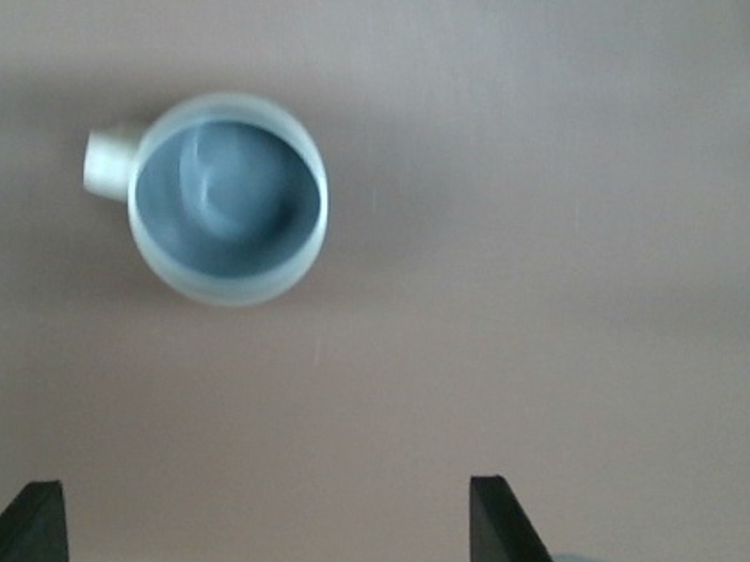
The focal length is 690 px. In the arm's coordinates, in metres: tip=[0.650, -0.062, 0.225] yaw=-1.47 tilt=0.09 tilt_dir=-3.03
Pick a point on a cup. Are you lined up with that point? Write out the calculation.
Cup: pixel (226, 196)
Where the gripper would land: (291, 260)
Error right in the picture: about -0.033 m
Error up in the picture: about 0.038 m
Picture right, in the arm's axes = (cos(yaw), sin(yaw)) = (cos(-1.47), sin(-1.47)) = (0.101, -0.995)
Picture up, in the arm's axes = (-sin(yaw), cos(yaw)) = (0.995, 0.101)
Move = error right * picture right + error up * picture up = -0.033 * (0.101, -0.995) + 0.038 * (0.995, 0.101) = (0.034, 0.037) m
Target = tip + move = (0.650, -0.062) + (0.034, 0.037) = (0.684, -0.025) m
Distance to move = sqrt(0.034^2 + 0.037^2) = 0.050 m
Lined up (within 0.02 m)? 0.050 >= 0.02, so no
